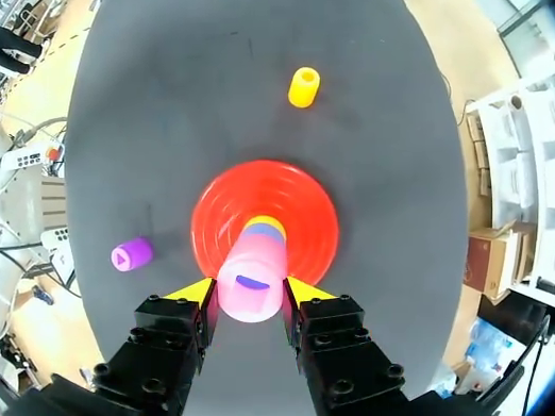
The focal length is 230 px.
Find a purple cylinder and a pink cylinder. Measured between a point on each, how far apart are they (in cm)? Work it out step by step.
Purple cylinder: pixel (134, 253), depth ≈ 23.5 cm
Pink cylinder: pixel (252, 275), depth ≈ 12.2 cm
Difference across the image ≈ 14.6 cm
Depth difference = 23.5 - 12.2 = 11.3 cm
Total distance = sqrt(difference across the image^2 + depth difference^2) = sqrt(14.6^2 + 11.3^2) = 18.5 cm
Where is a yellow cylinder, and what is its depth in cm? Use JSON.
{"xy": [304, 86], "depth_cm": 21.6}
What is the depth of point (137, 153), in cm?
27.7
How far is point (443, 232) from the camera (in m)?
0.247
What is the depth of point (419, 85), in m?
0.245
